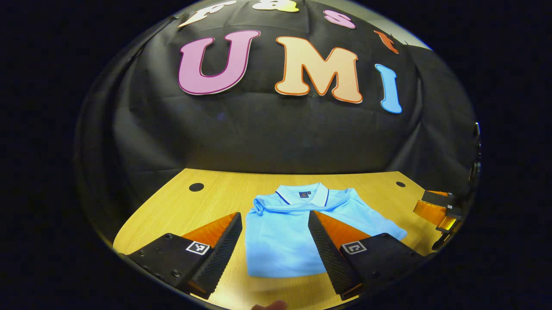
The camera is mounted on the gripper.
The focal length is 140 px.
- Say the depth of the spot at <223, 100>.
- 38.7 centimetres
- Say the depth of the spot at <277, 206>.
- 34.1 centimetres
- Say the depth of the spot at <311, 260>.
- 18.3 centimetres
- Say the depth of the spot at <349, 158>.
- 51.0 centimetres
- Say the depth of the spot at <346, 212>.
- 31.4 centimetres
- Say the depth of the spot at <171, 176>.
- 47.6 centimetres
